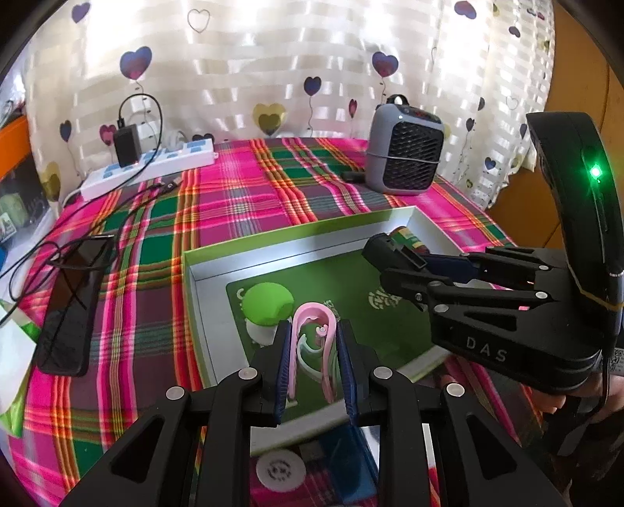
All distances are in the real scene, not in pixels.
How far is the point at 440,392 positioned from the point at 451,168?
78.3 cm

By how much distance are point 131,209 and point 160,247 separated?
0.11 m

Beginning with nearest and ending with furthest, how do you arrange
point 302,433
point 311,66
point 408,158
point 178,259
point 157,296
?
1. point 302,433
2. point 157,296
3. point 178,259
4. point 408,158
5. point 311,66

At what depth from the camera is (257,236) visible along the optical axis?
184 millimetres

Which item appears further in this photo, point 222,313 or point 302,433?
point 222,313

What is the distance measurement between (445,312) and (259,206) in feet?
0.75

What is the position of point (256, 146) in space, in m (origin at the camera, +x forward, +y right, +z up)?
(0.409, -0.105, 0.226)

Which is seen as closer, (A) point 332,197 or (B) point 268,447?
(B) point 268,447

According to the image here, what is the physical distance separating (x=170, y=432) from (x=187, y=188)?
306mm

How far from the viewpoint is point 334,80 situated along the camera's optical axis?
1.270 ft

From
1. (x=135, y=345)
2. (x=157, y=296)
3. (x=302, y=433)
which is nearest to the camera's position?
(x=302, y=433)

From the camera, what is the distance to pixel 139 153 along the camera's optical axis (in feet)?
0.98

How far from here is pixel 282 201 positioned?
0.28m

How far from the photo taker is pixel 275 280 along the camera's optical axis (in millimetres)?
197

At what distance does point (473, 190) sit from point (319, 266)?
2.894 feet

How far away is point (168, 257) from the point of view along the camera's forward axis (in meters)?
0.20

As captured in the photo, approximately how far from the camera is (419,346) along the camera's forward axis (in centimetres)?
16.8

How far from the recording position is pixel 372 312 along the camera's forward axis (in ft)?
0.61

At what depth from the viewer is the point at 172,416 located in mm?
51

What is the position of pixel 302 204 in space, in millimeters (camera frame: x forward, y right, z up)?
(279, -10, 72)

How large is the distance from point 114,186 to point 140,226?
149mm

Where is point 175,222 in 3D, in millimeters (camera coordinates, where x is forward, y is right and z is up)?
(234, -151, 47)

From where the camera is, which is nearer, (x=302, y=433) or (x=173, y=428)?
(x=173, y=428)
